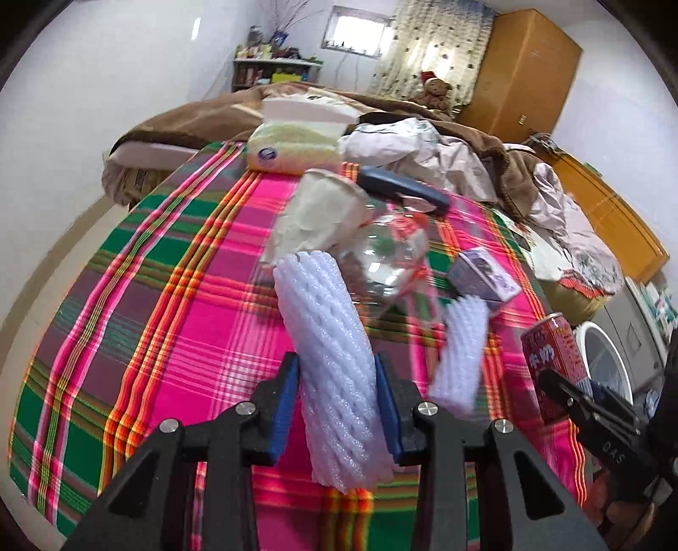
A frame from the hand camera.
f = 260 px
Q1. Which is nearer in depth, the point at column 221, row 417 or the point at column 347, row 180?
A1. the point at column 221, row 417

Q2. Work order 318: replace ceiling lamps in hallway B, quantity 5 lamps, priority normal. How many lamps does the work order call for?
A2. 5 lamps

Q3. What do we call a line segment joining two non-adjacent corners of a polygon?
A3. It is called a diagonal.

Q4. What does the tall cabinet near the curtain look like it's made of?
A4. Wood

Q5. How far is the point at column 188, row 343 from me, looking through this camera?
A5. Somewhere near 16.1 cm.

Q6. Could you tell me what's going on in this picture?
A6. A black gripper holds a white foam mesh sleeve over a bright plaid cloth scattered with various items, in a cluttered bedroom.

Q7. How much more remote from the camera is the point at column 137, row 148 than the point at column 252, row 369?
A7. About 24.1 cm.

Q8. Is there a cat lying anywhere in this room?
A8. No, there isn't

